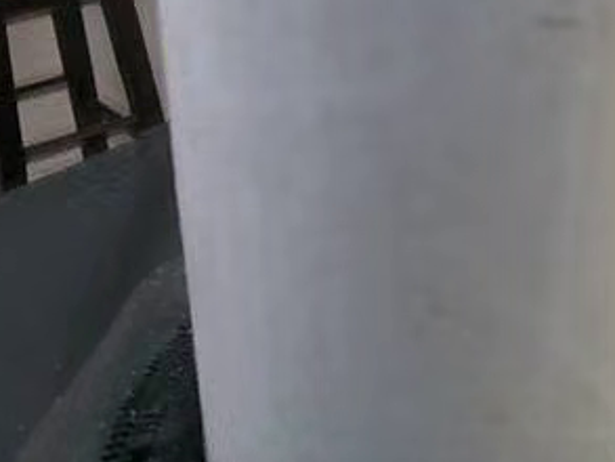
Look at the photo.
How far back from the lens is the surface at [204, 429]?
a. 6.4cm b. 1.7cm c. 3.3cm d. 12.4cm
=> a
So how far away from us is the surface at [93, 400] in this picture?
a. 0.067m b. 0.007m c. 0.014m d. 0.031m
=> a
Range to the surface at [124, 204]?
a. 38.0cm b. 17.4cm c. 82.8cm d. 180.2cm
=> a
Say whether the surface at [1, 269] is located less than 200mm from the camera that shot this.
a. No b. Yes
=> a
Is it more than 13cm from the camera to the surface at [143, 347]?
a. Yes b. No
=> b
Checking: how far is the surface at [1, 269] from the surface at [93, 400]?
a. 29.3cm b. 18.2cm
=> a
